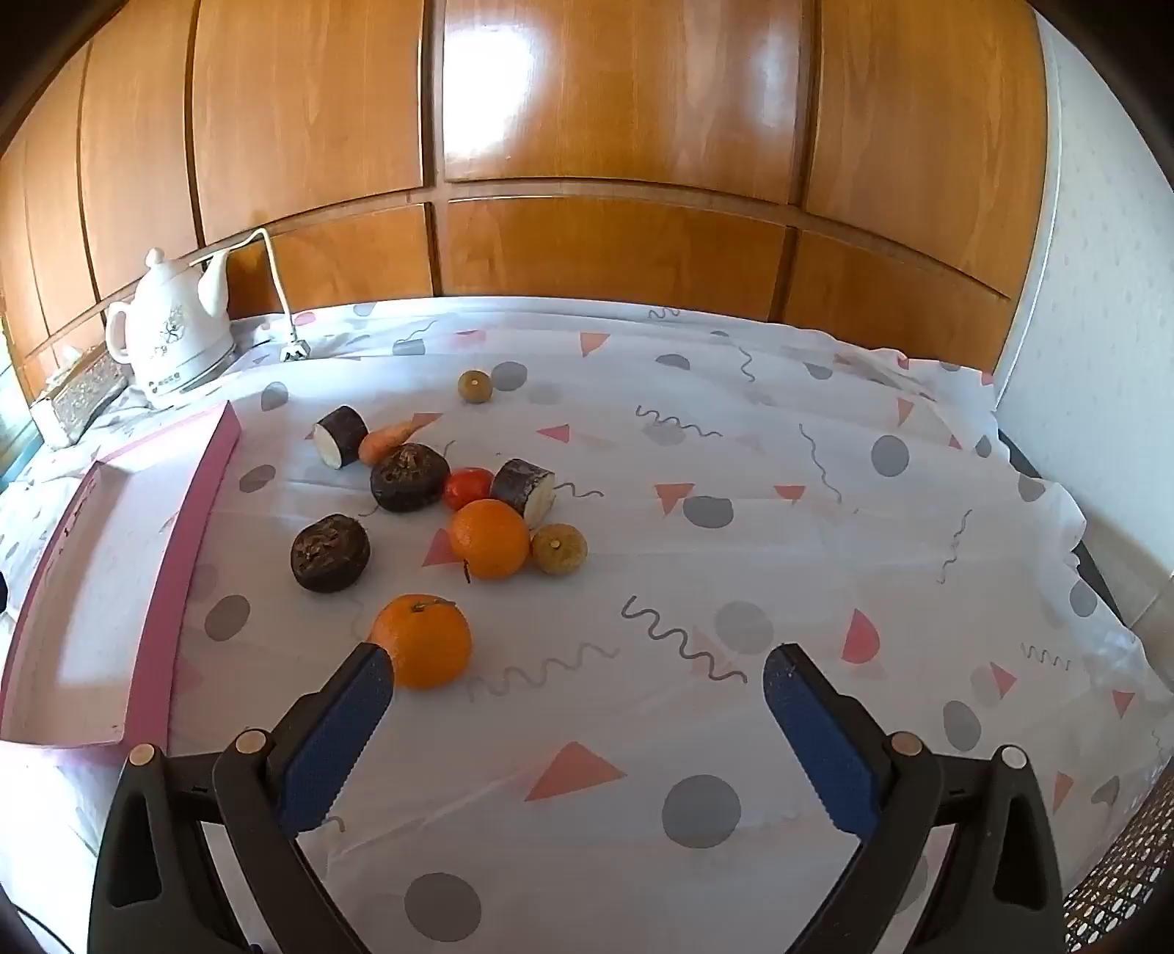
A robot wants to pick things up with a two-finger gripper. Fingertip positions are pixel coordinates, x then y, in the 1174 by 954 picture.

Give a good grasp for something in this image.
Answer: [[306, 628], [353, 506]]

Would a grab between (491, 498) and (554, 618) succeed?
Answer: No

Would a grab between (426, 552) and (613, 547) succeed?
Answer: Yes

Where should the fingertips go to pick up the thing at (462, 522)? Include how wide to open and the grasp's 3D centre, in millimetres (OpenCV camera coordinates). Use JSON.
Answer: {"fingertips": [[444, 529], [599, 581]], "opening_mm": 81, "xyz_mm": [-28, 20, 208]}

